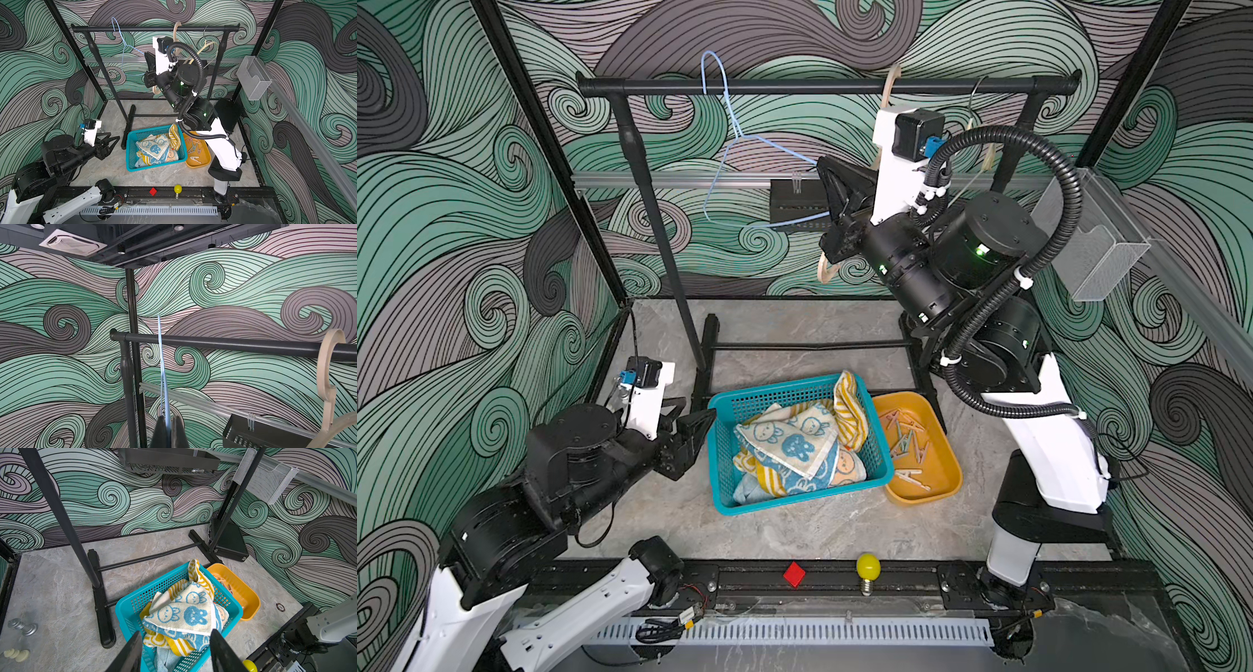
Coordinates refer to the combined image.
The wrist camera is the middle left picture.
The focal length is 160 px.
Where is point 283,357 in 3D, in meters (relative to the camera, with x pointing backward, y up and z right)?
(-0.511, -0.062, 0.314)

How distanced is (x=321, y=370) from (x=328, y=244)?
0.410 meters

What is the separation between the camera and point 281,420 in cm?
53.9

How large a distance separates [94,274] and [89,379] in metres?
0.393

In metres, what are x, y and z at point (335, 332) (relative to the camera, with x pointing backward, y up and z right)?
(-0.188, 0.004, 0.171)

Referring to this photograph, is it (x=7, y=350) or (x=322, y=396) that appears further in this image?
(x=7, y=350)

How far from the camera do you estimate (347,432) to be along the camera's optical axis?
463mm

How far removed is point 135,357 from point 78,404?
11.75 inches

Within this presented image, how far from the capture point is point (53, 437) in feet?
1.713

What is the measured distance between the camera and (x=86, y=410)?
624 millimetres

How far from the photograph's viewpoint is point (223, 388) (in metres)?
0.622

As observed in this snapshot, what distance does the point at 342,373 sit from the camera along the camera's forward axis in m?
0.448

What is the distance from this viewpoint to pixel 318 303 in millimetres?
450

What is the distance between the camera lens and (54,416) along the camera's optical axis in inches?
20.49

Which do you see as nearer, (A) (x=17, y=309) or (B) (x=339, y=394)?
(A) (x=17, y=309)

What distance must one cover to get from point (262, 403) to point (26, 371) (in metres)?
0.752

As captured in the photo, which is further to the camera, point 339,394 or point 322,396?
point 339,394
